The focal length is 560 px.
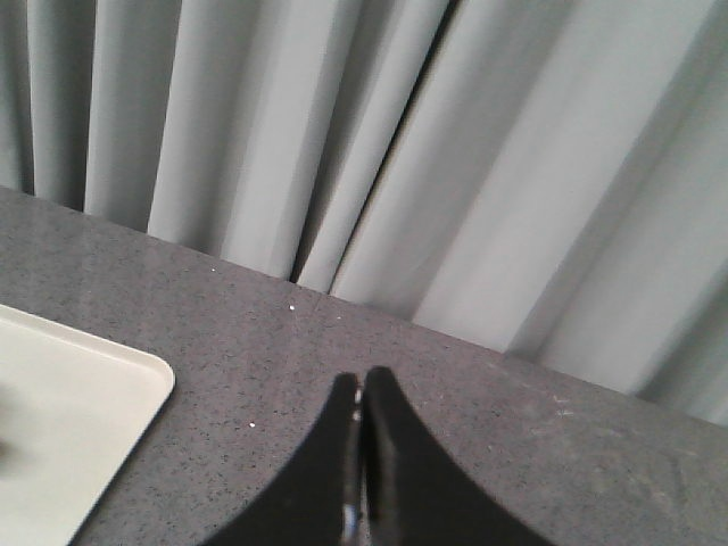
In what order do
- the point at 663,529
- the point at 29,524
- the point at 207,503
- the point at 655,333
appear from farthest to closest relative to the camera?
the point at 655,333 → the point at 663,529 → the point at 207,503 → the point at 29,524

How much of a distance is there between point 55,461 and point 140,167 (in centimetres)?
39.0

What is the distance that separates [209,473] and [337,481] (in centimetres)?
41.2

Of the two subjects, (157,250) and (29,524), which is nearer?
(29,524)

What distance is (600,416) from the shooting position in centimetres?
65.0

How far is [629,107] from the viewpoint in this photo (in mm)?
550

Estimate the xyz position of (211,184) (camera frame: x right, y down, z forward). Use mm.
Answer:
(-183, -92, 687)

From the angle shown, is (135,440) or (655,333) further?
(655,333)

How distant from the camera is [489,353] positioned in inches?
27.33

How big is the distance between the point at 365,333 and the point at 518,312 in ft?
0.613

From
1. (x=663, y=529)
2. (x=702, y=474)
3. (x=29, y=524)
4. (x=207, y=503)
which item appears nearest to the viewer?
(x=29, y=524)

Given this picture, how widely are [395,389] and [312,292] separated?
1.945ft

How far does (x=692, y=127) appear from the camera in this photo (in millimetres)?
583

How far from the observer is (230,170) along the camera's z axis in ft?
2.217

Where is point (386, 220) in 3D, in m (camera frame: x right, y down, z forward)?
(0.029, -0.045, 0.637)

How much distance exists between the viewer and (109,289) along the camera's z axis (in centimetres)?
59.1

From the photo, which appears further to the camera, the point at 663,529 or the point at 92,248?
the point at 92,248

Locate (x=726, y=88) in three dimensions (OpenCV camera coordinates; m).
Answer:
(0.361, -0.170, 0.557)

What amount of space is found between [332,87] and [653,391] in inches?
21.88

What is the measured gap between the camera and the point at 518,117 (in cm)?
60.6

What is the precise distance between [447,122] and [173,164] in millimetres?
317

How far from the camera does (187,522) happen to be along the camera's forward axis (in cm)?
40.5

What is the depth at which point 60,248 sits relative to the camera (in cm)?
62.5
